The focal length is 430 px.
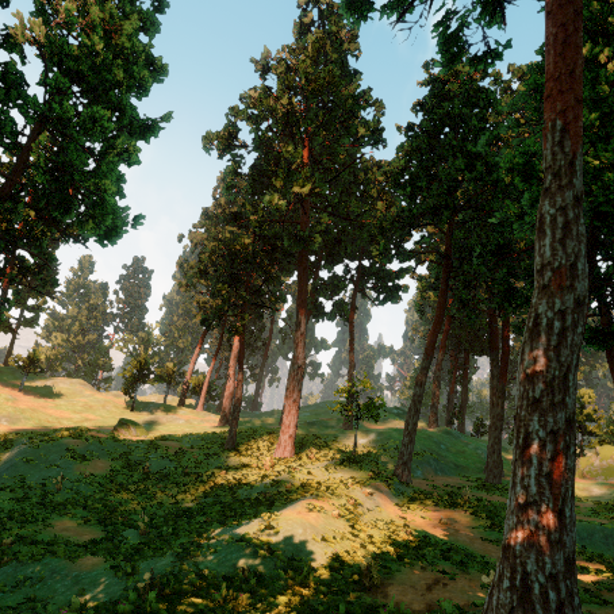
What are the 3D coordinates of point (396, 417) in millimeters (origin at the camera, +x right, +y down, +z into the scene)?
(10386, 13084, 52587)

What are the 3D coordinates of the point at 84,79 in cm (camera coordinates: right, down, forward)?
(-1038, -1058, 1922)

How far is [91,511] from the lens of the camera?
1980 cm

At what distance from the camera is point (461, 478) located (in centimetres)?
3483

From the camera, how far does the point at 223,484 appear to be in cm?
2442

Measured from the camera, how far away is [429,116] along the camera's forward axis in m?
31.8

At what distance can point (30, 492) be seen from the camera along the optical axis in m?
21.1

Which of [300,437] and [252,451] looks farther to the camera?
[300,437]

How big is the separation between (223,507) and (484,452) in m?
32.4

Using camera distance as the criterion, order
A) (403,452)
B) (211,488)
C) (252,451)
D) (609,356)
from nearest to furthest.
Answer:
(609,356) → (211,488) → (403,452) → (252,451)

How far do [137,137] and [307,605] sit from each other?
20.4 meters

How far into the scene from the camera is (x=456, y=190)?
29869 millimetres

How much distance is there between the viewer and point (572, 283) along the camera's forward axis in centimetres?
973

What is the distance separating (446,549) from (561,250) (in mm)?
11277

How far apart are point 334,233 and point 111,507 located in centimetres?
3376

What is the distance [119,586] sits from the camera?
11.8m

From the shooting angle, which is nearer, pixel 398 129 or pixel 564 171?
pixel 564 171

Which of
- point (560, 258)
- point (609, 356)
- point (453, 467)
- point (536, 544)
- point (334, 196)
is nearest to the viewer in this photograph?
point (536, 544)

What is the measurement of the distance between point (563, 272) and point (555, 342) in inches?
62.6

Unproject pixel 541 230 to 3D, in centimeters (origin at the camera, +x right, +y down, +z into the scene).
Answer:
(529, -175, 1041)

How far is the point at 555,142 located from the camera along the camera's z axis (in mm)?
10739

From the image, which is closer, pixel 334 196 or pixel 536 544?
pixel 536 544

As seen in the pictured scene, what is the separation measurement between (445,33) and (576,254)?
14.9 m
